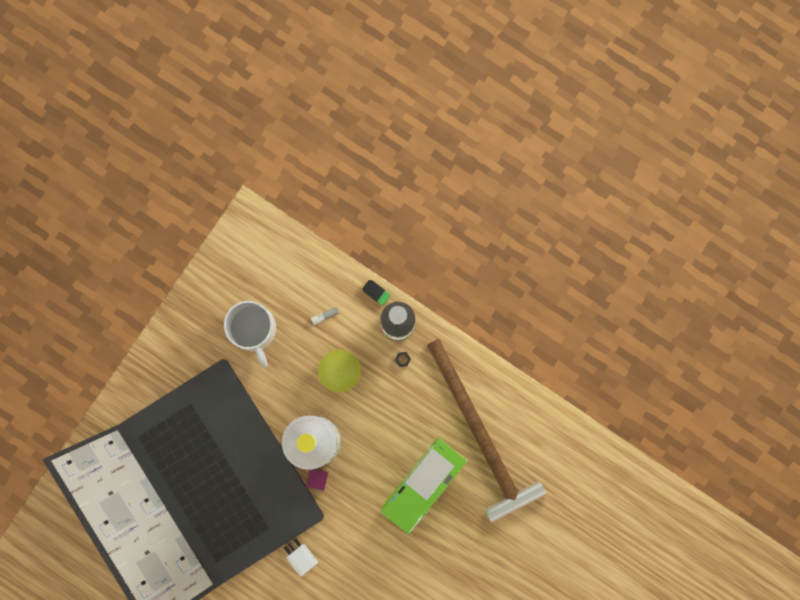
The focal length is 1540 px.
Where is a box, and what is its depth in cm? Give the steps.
Pixel: (423, 485)
Opposite edges: (393, 522), (452, 449)
Span in pixels = sqrt((452 - 393)**2 + (522 - 449)**2) = 94 px
Real span ~ 15.5 cm
Distance from the camera = focal length * real span / span in pixels = 1540 * 15.5 / 94 = 253.9 cm
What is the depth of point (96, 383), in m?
3.472
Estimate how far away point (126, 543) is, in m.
2.599
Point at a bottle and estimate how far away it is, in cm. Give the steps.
Pixel: (397, 321)
Opposite edges: (381, 321), (414, 321)
Span in pixels = 414 - 381 = 33 px
Real span ~ 5.6 cm
Distance from the camera = focal length * real span / span in pixels = 1540 * 5.6 / 33 = 261.3 cm
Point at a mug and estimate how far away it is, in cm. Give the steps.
Pixel: (250, 328)
Opposite edges: (240, 347), (268, 312)
Span in pixels = sqrt((268 - 240)**2 + (347 - 312)**2) = 45 px
Real span ~ 8.1 cm
Distance from the camera = focal length * real span / span in pixels = 1540 * 8.1 / 45 = 277.2 cm
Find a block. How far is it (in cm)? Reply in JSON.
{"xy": [317, 479], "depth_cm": 271.4}
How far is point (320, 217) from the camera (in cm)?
350.4
